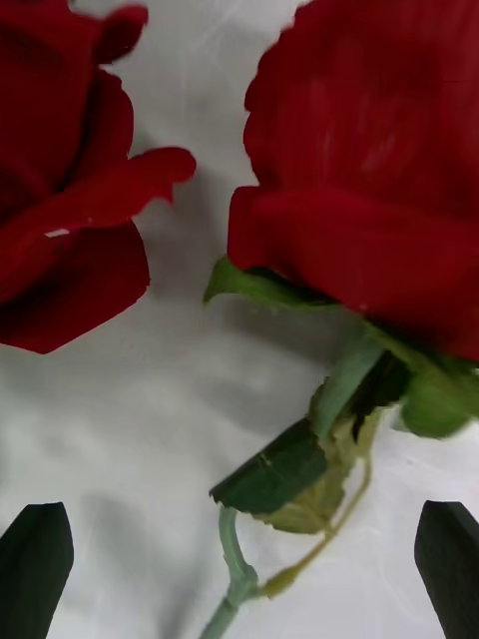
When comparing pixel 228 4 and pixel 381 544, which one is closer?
pixel 228 4

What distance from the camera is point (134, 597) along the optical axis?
132mm

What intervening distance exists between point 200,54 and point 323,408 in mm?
90

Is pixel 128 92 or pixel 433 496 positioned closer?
pixel 128 92

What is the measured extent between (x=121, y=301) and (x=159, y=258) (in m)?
0.020

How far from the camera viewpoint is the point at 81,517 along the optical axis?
0.411 ft

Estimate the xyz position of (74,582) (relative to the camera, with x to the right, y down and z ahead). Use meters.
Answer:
(-0.054, 0.088, 0.131)

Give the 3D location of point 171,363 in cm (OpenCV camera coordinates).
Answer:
(-1.8, 1.2, 11.3)

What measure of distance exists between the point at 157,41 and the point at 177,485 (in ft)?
0.402

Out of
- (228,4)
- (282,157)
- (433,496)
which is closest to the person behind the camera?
(282,157)

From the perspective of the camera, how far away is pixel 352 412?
0.089 meters

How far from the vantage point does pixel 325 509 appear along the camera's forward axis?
0.101m

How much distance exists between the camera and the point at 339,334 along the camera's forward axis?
11.0 cm

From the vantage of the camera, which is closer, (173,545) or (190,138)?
(190,138)

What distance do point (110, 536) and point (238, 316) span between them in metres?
0.084

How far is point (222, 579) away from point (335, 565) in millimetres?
38

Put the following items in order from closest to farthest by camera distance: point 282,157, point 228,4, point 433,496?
point 282,157 → point 228,4 → point 433,496

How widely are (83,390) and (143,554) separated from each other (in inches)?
2.34

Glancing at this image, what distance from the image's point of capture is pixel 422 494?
0.394 ft

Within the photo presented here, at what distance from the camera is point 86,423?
11.8 cm

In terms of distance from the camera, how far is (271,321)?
0.361 feet

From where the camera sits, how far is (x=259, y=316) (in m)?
0.110

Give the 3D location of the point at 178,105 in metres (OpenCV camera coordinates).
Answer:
(-0.014, -0.054, 0.098)
